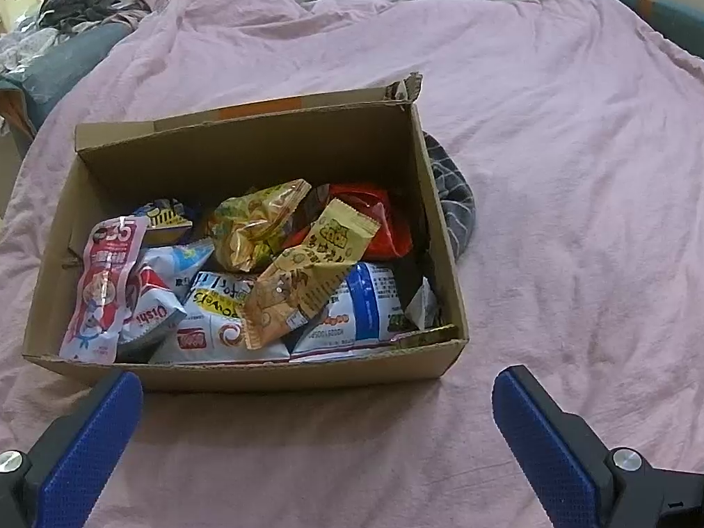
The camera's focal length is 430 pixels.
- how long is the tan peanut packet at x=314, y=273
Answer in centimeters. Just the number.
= 10.7
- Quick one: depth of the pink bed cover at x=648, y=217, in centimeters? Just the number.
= 35.4
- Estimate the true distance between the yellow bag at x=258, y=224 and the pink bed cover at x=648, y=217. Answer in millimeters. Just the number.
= 395
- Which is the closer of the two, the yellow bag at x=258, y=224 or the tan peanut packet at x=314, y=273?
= tan peanut packet
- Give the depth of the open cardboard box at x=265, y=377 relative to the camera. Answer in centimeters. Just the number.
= 24.1
